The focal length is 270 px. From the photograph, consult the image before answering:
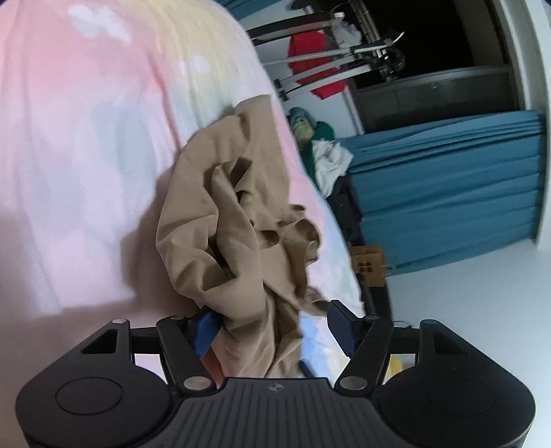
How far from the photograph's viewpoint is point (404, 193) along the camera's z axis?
1.850 m

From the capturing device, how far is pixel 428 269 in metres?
2.169

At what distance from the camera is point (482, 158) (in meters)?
1.521

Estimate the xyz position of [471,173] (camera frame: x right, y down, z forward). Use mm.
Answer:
(1498, -415, 1618)

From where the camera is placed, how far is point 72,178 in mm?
130

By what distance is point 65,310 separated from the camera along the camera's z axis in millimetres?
107

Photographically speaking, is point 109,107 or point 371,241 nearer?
point 109,107

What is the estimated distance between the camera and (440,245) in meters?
2.054

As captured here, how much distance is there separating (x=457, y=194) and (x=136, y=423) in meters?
2.250

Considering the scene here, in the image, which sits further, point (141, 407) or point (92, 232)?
point (92, 232)

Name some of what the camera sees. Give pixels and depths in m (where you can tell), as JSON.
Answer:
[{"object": "crumpled tan garment", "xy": [217, 214]}, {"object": "red garment", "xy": [307, 45], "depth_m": 1.104}, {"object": "cardboard box", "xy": [369, 264], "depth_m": 1.968}]

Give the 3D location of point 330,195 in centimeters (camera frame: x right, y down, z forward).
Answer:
(28.9, -15.4, 139.6)

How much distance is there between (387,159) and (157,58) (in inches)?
69.15

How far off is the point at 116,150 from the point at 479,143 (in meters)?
2.129

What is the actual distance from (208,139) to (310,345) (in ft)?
1.297

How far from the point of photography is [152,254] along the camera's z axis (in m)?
0.181

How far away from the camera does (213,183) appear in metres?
0.213

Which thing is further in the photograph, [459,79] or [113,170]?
[459,79]
